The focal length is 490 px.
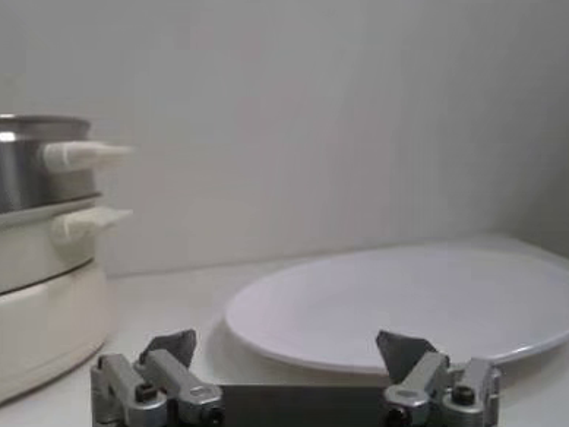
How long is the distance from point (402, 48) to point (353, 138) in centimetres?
13.4

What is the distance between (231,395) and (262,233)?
1.747ft

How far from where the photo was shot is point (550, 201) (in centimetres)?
71.0

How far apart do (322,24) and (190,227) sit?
1.079ft

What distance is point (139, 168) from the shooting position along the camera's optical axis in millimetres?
669

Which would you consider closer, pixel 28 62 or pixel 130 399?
pixel 130 399

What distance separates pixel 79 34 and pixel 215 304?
40.9 cm

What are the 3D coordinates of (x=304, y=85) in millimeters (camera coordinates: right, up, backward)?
(27, 173, -666)

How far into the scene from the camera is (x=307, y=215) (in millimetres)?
692

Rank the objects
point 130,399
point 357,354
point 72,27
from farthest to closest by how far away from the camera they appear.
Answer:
point 72,27 → point 357,354 → point 130,399

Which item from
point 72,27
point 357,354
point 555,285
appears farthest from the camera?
point 72,27

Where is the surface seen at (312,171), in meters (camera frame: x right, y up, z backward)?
(0.038, 0.058, -0.683)

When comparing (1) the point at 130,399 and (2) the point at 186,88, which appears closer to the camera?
(1) the point at 130,399

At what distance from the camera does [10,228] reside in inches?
13.95

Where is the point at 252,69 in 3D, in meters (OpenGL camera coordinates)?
(-0.044, 0.193, -0.659)

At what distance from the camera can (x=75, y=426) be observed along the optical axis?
0.31 metres

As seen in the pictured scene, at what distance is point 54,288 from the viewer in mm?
382

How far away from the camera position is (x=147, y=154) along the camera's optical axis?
66.7 cm

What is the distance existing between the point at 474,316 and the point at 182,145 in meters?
0.44

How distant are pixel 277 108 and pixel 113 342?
0.38 meters

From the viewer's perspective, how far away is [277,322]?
0.43 metres

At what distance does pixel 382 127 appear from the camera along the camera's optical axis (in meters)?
0.68

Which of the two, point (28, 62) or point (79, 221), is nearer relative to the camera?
point (79, 221)
